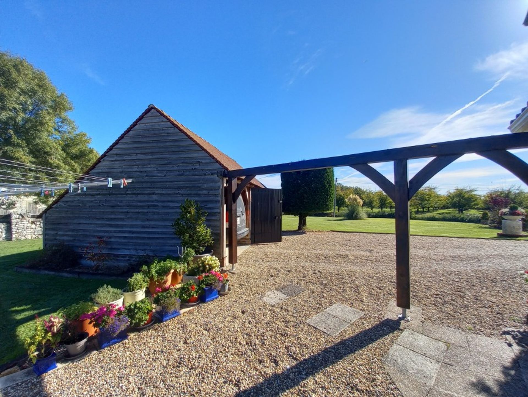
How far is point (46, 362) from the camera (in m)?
2.643
